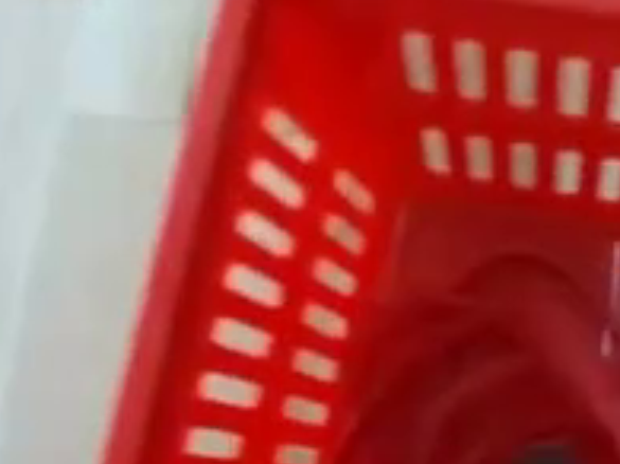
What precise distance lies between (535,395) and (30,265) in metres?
0.09

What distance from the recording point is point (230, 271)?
136 millimetres

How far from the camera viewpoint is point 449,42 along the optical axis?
0.432ft

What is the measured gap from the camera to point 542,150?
150mm

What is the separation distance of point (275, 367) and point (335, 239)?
23mm

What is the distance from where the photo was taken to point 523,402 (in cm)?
15.9

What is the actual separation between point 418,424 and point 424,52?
0.06 meters

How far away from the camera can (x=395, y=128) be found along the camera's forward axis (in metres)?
0.16

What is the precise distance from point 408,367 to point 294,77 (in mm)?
51

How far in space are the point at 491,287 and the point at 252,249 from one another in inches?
1.81

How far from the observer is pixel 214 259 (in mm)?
130

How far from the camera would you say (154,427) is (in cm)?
12.3

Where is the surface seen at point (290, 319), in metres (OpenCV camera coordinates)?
(-0.002, 0.012, 0.149)

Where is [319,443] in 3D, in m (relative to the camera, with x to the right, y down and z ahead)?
(0.002, 0.033, 0.164)

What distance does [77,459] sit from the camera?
183mm

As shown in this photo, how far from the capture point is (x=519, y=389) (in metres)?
0.16

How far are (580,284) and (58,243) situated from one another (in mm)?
91

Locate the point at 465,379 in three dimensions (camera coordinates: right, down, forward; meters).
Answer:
(0.025, 0.023, 0.162)
